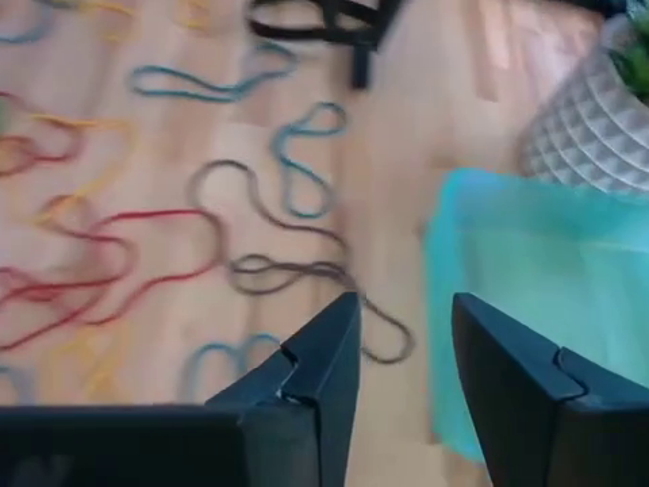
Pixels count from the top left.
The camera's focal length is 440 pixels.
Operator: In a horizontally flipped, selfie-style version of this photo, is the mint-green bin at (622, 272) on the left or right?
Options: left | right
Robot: left
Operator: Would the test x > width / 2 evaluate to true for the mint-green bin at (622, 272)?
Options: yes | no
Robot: yes
